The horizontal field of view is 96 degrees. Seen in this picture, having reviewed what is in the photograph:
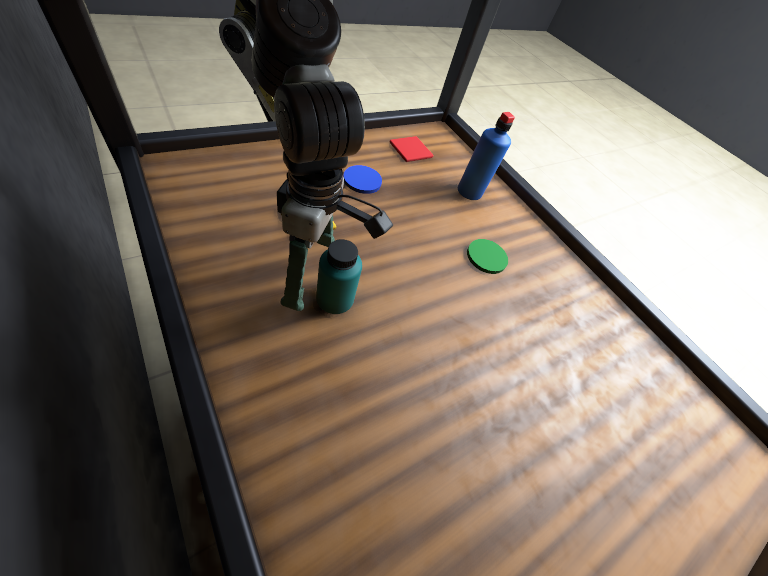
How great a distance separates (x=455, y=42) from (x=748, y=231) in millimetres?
3413

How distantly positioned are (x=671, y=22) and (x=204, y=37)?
16.083 feet

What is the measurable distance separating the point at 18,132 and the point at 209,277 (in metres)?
0.78

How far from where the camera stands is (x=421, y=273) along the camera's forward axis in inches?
26.87

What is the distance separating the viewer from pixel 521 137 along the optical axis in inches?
117.00

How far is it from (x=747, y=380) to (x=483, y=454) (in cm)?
232.3

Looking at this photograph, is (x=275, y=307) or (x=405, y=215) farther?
(x=405, y=215)

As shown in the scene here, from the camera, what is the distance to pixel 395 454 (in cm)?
48.1

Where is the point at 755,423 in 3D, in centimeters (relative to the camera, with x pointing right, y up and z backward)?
(66.9, -24.4, -62.1)

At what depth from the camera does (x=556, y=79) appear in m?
3.97

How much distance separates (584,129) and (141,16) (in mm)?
4007

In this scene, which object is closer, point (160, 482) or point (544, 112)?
point (160, 482)

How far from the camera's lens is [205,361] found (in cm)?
49.9

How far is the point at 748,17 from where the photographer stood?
339.2 centimetres

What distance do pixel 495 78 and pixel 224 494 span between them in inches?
167.22

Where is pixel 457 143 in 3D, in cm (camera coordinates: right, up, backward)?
(21.2, 41.8, -99.7)

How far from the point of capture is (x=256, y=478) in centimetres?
43.1

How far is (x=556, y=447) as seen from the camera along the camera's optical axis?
535 millimetres

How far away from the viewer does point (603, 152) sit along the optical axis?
123.45 inches

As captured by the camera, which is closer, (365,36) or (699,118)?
(365,36)

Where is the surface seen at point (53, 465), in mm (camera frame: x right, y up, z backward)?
(-514, -276, -537)

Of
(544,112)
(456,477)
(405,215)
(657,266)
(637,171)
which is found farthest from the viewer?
(544,112)

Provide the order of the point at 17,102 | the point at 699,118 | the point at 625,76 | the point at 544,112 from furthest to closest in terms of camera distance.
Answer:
1. the point at 625,76
2. the point at 699,118
3. the point at 544,112
4. the point at 17,102
